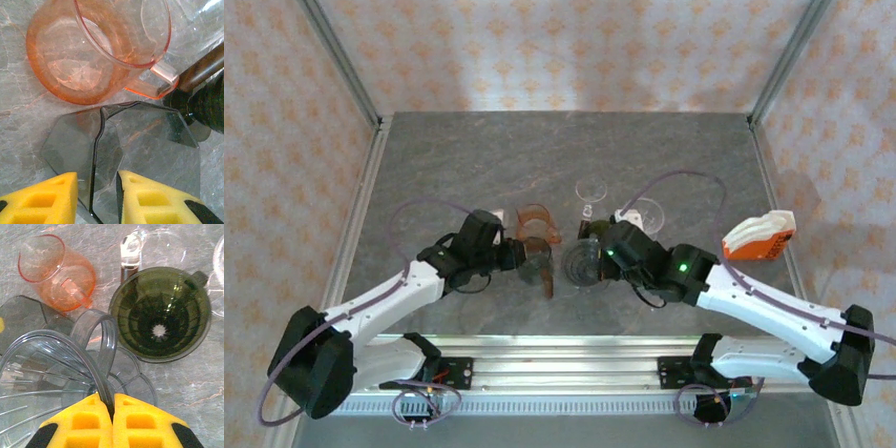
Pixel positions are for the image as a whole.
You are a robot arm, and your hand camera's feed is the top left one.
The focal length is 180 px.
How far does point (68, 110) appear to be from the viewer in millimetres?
178

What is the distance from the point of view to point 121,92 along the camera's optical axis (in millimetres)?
214

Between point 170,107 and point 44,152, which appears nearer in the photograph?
point 44,152

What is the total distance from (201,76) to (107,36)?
0.11 m

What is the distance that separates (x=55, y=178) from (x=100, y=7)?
7.67 inches

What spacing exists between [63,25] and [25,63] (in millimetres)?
57

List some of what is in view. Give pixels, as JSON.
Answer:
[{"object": "orange transparent cup", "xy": [90, 51]}]

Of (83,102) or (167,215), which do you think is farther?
(83,102)

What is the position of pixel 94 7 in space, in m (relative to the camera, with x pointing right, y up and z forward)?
(-0.020, 0.116, 0.202)

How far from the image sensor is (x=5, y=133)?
14.7 centimetres

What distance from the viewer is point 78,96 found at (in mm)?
179

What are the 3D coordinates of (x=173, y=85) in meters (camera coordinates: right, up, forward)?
(0.050, 0.022, 0.154)

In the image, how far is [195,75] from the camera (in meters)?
0.20

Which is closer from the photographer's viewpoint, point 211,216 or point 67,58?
point 211,216

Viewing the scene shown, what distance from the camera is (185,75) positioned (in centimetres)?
20.9

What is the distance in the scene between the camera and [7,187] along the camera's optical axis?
14.5 centimetres

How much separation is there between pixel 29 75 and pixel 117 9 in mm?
132

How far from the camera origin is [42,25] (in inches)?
6.54
